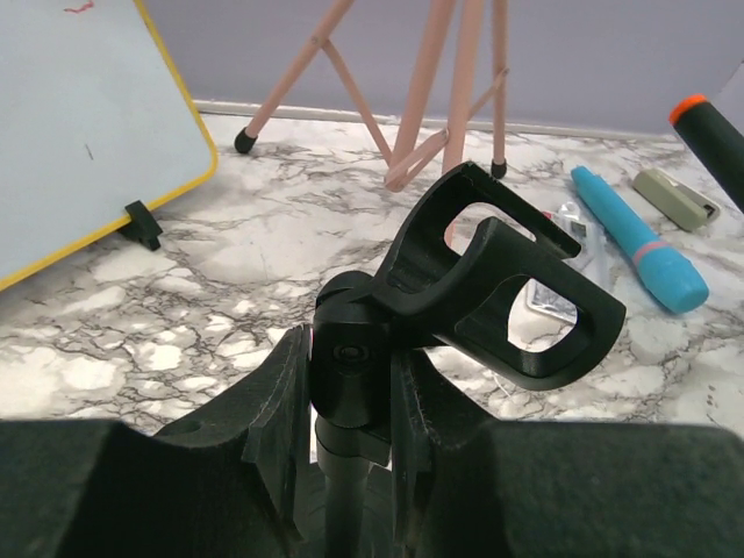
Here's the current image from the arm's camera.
Prompt: please estimate depth for the small grey cylinder seen at x=677, y=197
Response: approx. 570 mm

Prompt: What is the maximum extent of the small grey cylinder seen at x=677, y=197?
Response: approx. 105 mm

